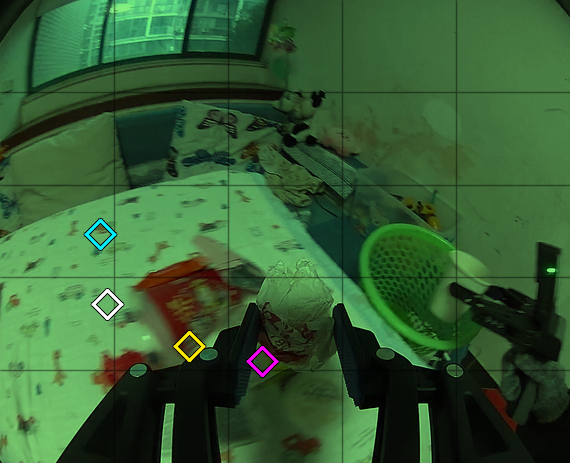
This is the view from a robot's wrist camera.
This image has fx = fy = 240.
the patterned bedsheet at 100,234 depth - 340 millimetres
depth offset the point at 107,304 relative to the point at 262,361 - 55 millimetres
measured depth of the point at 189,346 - 200 millimetres
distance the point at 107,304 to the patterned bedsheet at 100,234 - 161 millimetres
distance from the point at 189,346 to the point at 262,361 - 73 millimetres
